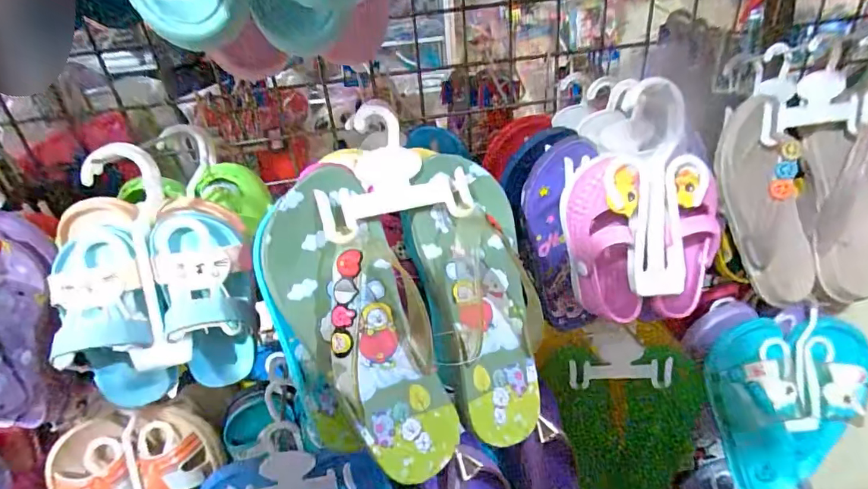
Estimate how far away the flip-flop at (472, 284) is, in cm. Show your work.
Opposite edges: (442, 154), (516, 444)
Real span: about 22.1 cm
Span in pixels = sqrt((516 - 442)^2 + (444 - 154)^2) = 299 px
Focal length: about 460 px
Depth = focal length * real span / span in pixels = 460 * 22.1 / 299 = 34.0 cm
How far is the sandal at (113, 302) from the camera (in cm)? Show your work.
Opposite edges: (74, 205), (129, 408)
Real span: about 15.2 cm
Span in pixels = sqrt((129 - 74)^2 + (408 - 205)^2) = 210 px
Depth = focal length * real span / span in pixels = 460 * 15.2 / 210 = 33.3 cm
